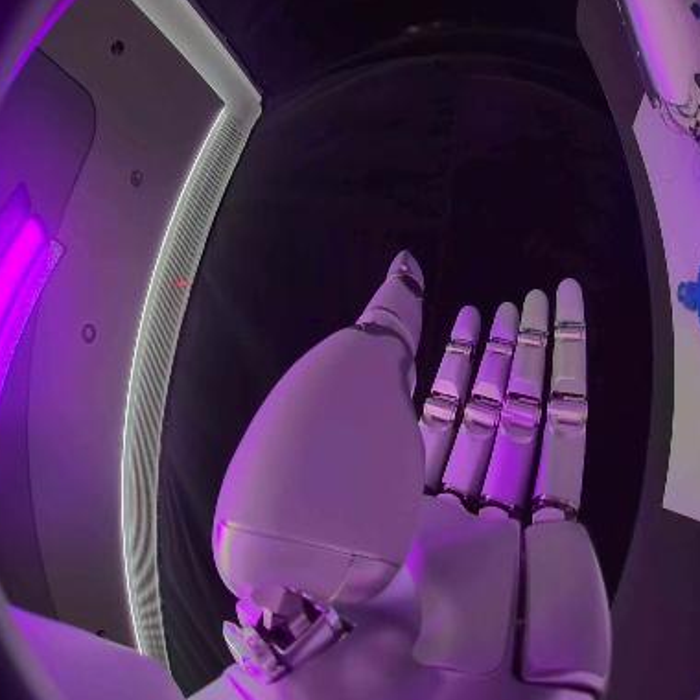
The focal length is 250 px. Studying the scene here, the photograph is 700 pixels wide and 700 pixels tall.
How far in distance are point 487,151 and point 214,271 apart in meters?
1.112

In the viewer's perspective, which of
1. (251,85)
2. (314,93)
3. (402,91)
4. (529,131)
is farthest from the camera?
(251,85)

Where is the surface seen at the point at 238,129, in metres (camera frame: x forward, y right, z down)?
(1.353, -0.780, -1.148)

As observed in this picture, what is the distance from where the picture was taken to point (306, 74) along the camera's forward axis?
48.30 inches

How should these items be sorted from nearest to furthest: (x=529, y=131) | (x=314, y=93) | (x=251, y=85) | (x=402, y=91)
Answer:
(x=529, y=131) → (x=402, y=91) → (x=314, y=93) → (x=251, y=85)

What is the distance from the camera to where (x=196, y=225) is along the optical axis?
3.811ft

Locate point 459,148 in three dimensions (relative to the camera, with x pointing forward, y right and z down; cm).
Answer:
(53.4, 27.4, -42.8)

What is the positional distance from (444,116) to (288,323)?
0.671 meters

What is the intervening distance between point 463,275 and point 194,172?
1481 millimetres

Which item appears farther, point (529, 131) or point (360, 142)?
point (360, 142)

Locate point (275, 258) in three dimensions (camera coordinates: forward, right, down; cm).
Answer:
(80.7, -25.3, -24.1)

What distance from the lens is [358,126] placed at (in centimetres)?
77.8

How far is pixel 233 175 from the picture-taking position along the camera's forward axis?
130.5cm

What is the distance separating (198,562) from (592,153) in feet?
5.055

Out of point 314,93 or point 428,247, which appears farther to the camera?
point 314,93

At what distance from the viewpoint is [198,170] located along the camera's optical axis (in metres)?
1.166

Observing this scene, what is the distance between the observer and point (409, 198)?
0.578 meters

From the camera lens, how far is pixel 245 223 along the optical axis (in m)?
1.002

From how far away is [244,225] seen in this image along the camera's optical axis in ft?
3.305

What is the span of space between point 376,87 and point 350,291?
2.528 ft

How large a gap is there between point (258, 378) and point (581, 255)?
32.44 inches

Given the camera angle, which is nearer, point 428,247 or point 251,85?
point 428,247

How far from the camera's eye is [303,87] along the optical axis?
3.974 ft
